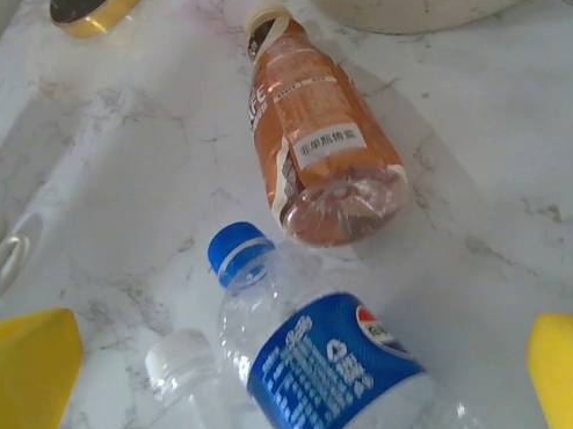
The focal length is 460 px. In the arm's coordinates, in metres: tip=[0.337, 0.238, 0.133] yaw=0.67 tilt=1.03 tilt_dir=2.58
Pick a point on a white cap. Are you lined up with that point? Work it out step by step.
White cap: at (181, 353)
Spot straight below the gripper: (420, 365)
Gap right in the picture ~ -0.106 m
Gap up in the picture ~ 0.009 m
Picture right, in the arm's axes = (cos(yaw), sin(yaw)) = (cos(0.67), sin(0.67)) = (0.784, 0.621)
Picture up, in the arm's axes = (-sin(yaw), cos(yaw)) = (-0.621, 0.784)
Move = gap right * picture right + gap up * picture up = -0.106 * (0.784, 0.621) + 0.009 * (-0.621, 0.784) = (-0.089, -0.059) m
New position = tip + move = (0.337, 0.238) + (-0.089, -0.059) = (0.248, 0.179) m
Distance to move = sqrt((-0.089)**2 + (-0.059)**2) = 0.107 m
Lined up (within 0.02 m)? 0.107 >= 0.02, so no
